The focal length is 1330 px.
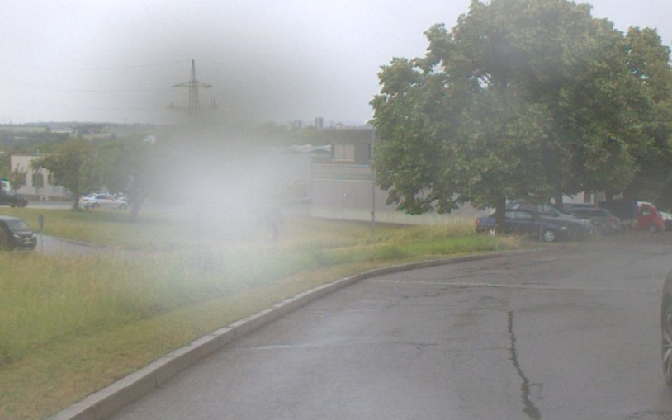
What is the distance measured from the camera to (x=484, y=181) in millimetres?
45926

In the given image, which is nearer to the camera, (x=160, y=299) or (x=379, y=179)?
(x=160, y=299)

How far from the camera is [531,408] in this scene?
1061 cm

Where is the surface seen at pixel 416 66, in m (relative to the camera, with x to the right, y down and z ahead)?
(2.92, -4.93, 48.00)

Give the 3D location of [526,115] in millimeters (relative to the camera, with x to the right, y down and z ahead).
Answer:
(6802, -3240, 47419)

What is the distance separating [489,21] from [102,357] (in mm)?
35730

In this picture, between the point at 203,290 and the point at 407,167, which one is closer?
the point at 203,290

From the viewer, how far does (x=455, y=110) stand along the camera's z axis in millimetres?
47934

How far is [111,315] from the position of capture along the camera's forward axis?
15.2m

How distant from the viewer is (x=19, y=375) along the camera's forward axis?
10.9 m

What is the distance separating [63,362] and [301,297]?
9.54m

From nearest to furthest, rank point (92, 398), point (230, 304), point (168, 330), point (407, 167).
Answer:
1. point (92, 398)
2. point (168, 330)
3. point (230, 304)
4. point (407, 167)

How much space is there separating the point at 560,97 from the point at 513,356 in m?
35.4

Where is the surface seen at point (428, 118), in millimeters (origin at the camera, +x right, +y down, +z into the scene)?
(3331, -3125, 47533)

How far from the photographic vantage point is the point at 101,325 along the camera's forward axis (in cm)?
1438

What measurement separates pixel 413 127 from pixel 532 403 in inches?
1466

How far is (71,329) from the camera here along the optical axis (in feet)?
44.7

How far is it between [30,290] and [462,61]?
32164mm

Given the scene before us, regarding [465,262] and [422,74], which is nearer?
[465,262]

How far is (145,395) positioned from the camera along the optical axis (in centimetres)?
1102

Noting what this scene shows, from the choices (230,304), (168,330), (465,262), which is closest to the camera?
(168,330)

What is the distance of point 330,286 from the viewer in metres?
23.5

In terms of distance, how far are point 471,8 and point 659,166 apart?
3503cm
